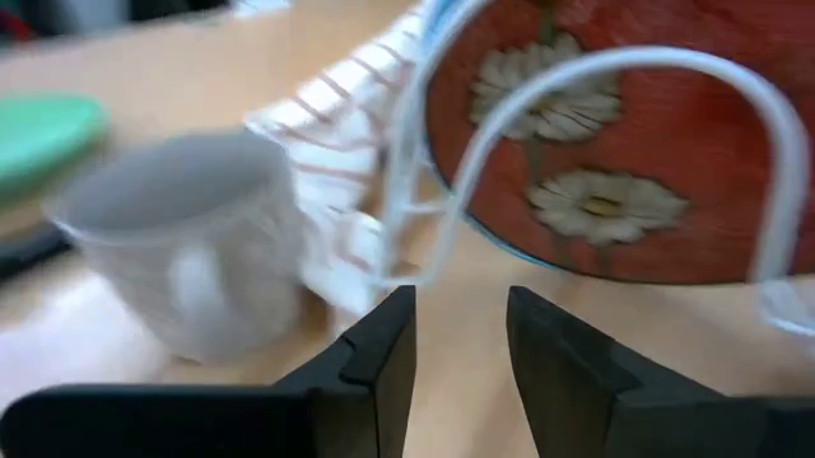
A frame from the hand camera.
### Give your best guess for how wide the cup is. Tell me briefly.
About 3.5 inches.

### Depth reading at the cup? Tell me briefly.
Somewhere near 8.9 inches.

